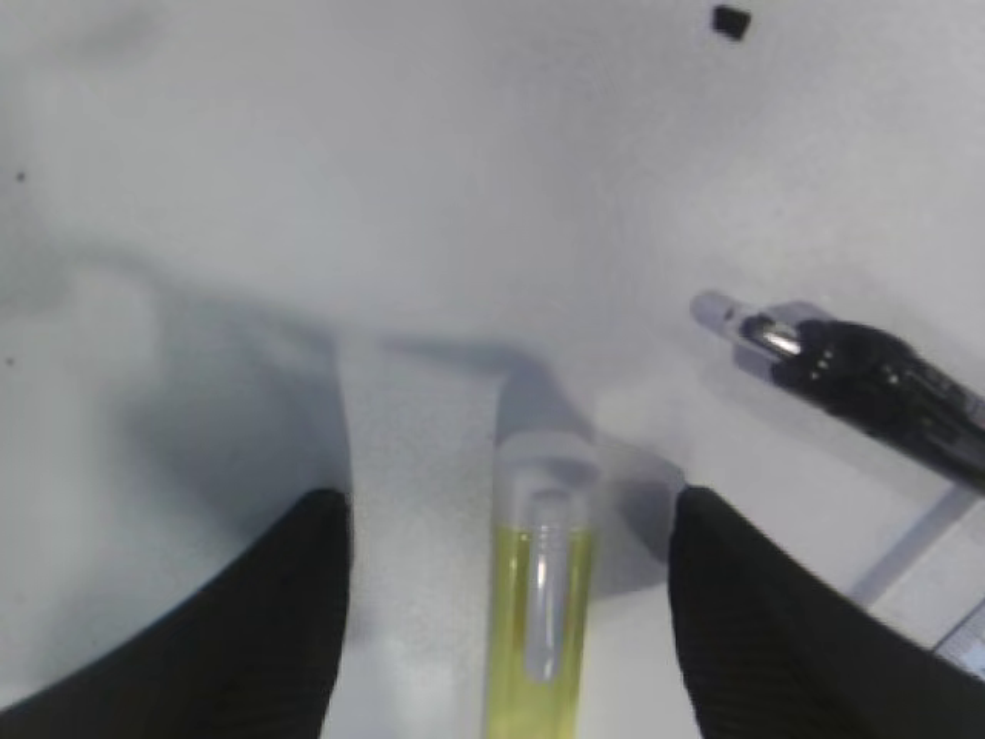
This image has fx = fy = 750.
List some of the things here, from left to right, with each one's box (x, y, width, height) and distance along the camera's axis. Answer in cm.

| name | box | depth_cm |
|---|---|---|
| yellow liquid vial | [485, 527, 109, 212] | 12.8 |
| black pen | [694, 294, 291, 197] | 10.8 |

